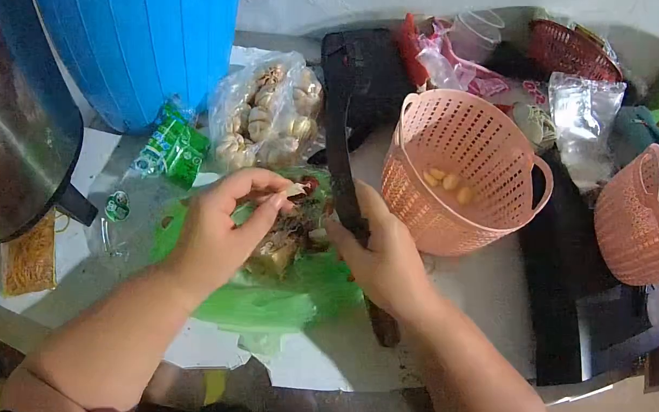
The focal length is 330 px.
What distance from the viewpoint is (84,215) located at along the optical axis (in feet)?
1.099

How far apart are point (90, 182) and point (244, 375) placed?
312mm

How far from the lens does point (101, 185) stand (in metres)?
0.357

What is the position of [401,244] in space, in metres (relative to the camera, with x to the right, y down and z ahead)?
(0.064, 0.034, 0.290)

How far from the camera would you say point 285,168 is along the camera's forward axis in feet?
1.262

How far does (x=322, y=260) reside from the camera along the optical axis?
360mm

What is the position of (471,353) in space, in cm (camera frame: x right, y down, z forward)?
(13.6, 14.1, 27.5)

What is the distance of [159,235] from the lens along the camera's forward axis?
1.058ft

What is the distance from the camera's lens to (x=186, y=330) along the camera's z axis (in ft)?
1.021

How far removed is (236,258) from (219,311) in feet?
0.273

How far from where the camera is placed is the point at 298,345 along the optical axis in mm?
320

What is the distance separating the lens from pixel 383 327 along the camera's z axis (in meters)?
0.321

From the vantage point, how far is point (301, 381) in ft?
1.002

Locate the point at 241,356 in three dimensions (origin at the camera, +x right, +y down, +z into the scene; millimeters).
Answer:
(-90, 153, 306)
